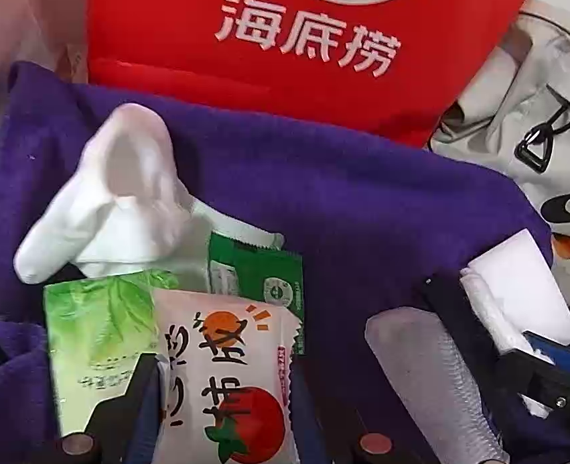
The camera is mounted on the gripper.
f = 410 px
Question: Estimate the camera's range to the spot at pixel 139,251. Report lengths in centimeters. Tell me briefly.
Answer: It's roughly 13.6 centimetres from the lens.

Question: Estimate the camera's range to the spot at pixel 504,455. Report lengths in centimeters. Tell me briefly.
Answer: It's roughly 18.4 centimetres from the lens.

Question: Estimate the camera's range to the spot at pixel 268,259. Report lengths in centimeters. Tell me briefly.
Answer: It's roughly 19.9 centimetres from the lens.

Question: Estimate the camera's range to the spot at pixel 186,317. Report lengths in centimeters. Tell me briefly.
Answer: It's roughly 11.8 centimetres from the lens.

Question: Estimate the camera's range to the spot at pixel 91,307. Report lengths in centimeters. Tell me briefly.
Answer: It's roughly 13.6 centimetres from the lens.

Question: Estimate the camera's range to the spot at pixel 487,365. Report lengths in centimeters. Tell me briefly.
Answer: It's roughly 22.4 centimetres from the lens.

